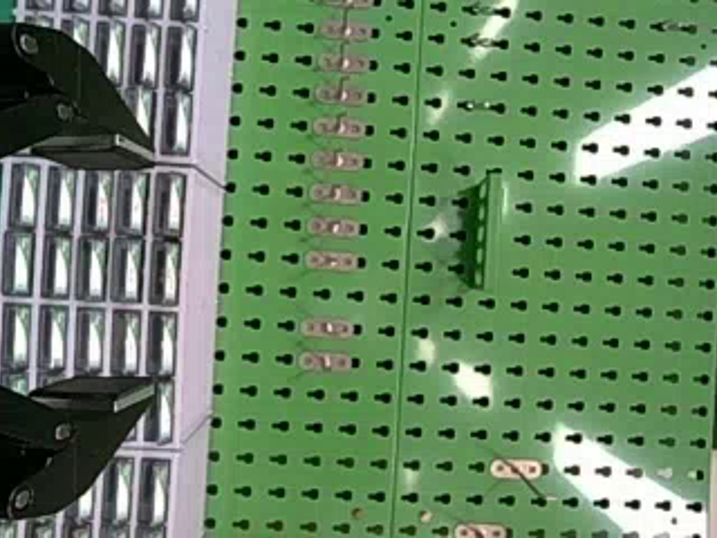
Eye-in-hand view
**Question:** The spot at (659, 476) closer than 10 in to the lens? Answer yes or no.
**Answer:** no

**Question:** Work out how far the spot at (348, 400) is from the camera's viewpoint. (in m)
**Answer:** I'd say 0.726 m.

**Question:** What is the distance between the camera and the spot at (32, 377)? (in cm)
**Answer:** 55.4 cm or so.

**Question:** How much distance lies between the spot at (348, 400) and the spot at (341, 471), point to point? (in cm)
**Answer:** About 10.8 cm.

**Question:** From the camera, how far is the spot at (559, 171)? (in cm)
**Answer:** I'd estimate 74.5 cm.

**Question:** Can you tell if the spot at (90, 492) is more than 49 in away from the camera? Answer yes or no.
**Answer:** no

